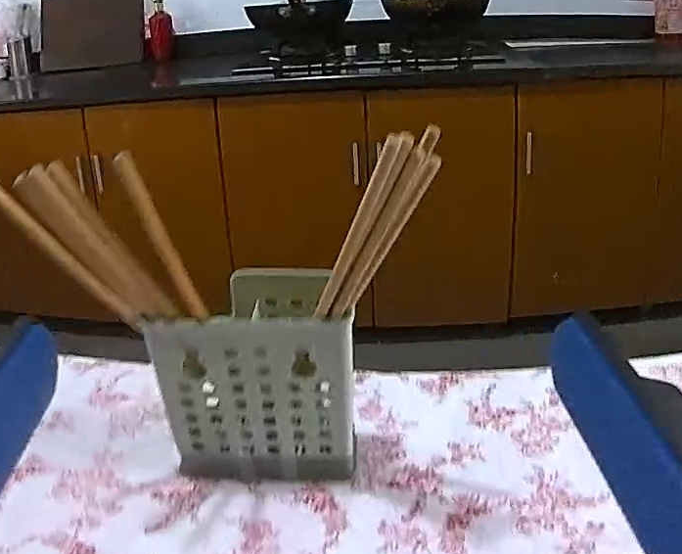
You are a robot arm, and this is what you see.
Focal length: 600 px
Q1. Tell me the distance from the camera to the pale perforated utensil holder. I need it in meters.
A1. 0.39 metres

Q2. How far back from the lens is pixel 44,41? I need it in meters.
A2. 1.88 metres

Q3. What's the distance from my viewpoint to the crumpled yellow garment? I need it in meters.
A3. Not in frame

